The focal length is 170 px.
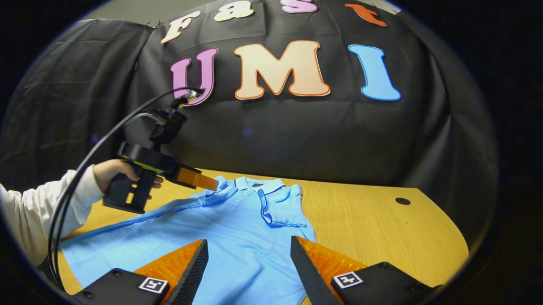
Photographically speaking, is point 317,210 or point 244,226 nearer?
point 244,226

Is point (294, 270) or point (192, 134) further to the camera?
point (192, 134)

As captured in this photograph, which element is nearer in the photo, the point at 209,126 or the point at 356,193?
the point at 356,193

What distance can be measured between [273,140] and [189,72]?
527mm

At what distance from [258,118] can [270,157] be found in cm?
17.4

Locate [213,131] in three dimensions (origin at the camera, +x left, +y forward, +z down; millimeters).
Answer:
(238, 666, -104)

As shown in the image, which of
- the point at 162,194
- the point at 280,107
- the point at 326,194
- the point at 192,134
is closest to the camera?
the point at 162,194

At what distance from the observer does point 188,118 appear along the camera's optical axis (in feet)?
2.219

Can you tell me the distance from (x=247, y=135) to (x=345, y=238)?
0.524 m

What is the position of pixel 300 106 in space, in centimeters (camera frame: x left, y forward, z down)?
(-10.7, 58.7, -19.2)

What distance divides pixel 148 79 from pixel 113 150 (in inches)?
20.00

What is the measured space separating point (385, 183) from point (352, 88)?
43.1 centimetres

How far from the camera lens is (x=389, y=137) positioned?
52.3 centimetres

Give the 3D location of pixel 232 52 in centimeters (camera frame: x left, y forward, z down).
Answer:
(14.4, 58.8, -49.2)

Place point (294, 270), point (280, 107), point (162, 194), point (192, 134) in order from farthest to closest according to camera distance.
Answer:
point (192, 134)
point (280, 107)
point (162, 194)
point (294, 270)

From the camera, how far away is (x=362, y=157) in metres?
0.568

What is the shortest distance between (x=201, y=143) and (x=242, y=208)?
0.451 metres

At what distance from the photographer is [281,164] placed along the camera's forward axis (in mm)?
645

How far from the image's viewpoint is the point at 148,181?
20.6cm

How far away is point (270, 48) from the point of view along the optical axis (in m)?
0.565

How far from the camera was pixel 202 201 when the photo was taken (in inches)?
13.92

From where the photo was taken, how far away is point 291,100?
23.22 inches

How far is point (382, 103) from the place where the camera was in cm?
51.0
